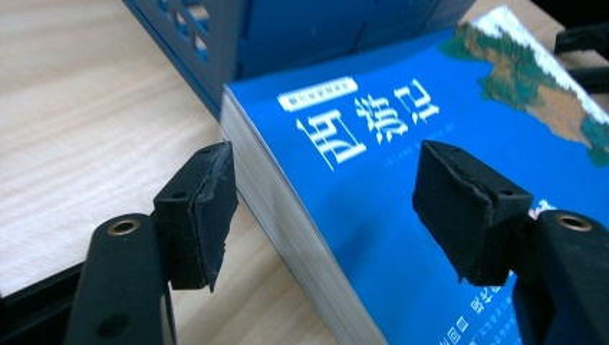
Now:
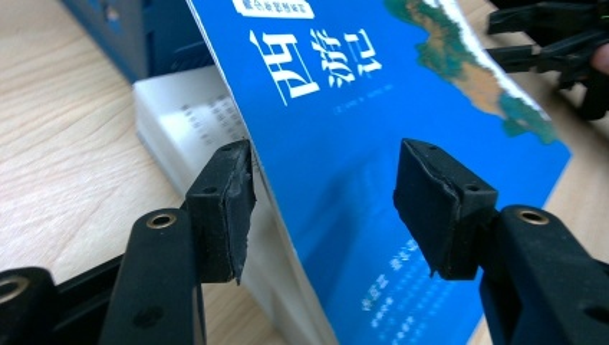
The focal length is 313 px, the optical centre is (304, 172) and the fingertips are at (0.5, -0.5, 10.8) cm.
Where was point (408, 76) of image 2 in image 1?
[472, 112]
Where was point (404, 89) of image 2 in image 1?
[468, 125]
